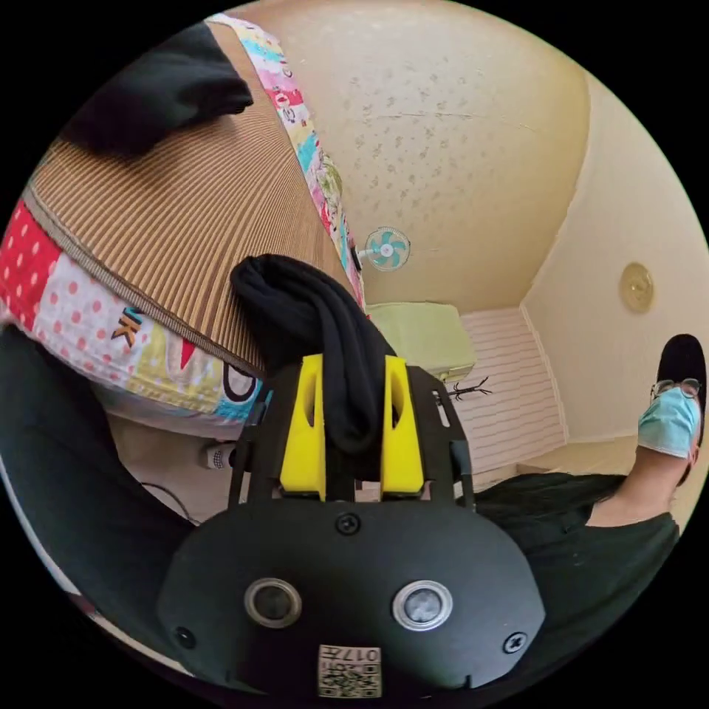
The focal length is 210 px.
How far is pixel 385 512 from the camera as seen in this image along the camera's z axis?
4.8 centimetres

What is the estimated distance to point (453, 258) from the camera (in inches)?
72.30

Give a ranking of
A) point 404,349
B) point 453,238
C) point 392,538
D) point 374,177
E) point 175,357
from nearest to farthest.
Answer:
point 392,538 < point 175,357 < point 374,177 < point 453,238 < point 404,349

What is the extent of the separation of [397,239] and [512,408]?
2267 millimetres

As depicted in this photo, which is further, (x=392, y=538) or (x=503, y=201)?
(x=503, y=201)

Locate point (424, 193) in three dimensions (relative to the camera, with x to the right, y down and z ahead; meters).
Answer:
(0.530, -1.317, 1.266)

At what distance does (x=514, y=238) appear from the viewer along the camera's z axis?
152.8 cm

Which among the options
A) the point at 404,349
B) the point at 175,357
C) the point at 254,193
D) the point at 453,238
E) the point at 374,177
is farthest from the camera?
the point at 404,349

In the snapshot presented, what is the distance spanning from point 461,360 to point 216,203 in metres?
2.372

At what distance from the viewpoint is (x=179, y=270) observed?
158 mm

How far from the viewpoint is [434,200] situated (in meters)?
1.312

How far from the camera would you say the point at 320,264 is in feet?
2.229

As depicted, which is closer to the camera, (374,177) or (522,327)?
(374,177)

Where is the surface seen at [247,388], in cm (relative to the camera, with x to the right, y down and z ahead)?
(-14.9, 3.6, 25.8)

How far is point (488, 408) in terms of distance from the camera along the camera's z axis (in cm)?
213.0

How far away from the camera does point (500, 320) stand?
2453mm

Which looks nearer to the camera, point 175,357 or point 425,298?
point 175,357

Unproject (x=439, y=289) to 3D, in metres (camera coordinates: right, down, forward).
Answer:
(0.958, -0.843, 2.228)

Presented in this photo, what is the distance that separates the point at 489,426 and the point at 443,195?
7.860 feet

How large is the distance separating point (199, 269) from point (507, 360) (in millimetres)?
2968

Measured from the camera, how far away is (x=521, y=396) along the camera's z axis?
2.083 metres

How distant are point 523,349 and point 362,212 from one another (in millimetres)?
2558

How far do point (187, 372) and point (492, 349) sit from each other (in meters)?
2.906
